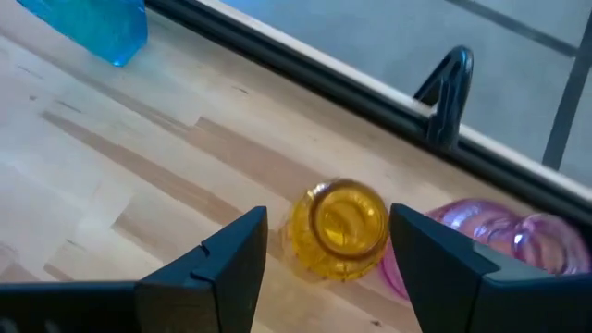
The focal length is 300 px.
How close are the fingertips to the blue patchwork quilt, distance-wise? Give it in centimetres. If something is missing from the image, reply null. null
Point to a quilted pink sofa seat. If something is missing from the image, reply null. null
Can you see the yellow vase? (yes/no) yes
